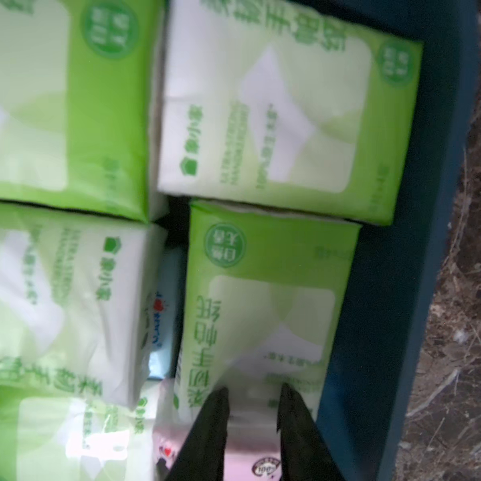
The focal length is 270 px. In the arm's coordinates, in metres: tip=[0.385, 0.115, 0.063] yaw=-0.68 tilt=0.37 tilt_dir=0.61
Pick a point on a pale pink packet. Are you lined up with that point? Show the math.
Pale pink packet: at (252, 454)
Spot straight below the gripper: (251, 401)
Gap right in the image ≈ 0.000 m
Gap up in the image ≈ -0.018 m
Image right, in the arm's axes = (cos(yaw), sin(yaw)) = (cos(-0.68), sin(-0.68)) = (0.778, -0.629)
Image up, in the arm's axes = (-sin(yaw), cos(yaw)) = (0.629, 0.778)
Move = gap right × image right + gap up × image up = 0.000 × (0.778, -0.629) + (-0.018) × (0.629, 0.778) = (-0.011, -0.014) m
Target = tip + move = (0.385, 0.115) + (-0.011, -0.014) = (0.374, 0.101) m
Distance to move = √((-0.011)² + (-0.014)²) = 0.018 m
Lined up (within 0.02 m)? 0.018 < 0.02, so yes
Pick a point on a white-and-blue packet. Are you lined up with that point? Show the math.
White-and-blue packet: at (166, 317)
Spot straight below the gripper: (251, 401)
Gap right in the image ≈ -0.032 m
Gap up in the image ≈ 0.025 m
Image right, in the arm's axes = (cos(yaw), sin(yaw)) = (cos(-0.68), sin(-0.68)) = (0.778, -0.629)
Image up, in the arm's axes = (-sin(yaw), cos(yaw)) = (0.629, 0.778)
Move = gap right × image right + gap up × image up = -0.032 × (0.778, -0.629) + 0.025 × (0.629, 0.778) = (-0.009, 0.040) m
Target = tip + move = (0.385, 0.115) + (-0.009, 0.040) = (0.376, 0.155) m
Distance to move = √((-0.009)² + 0.040²) = 0.041 m
Lined up (within 0.02 m)? 0.041 ≥ 0.02, so no
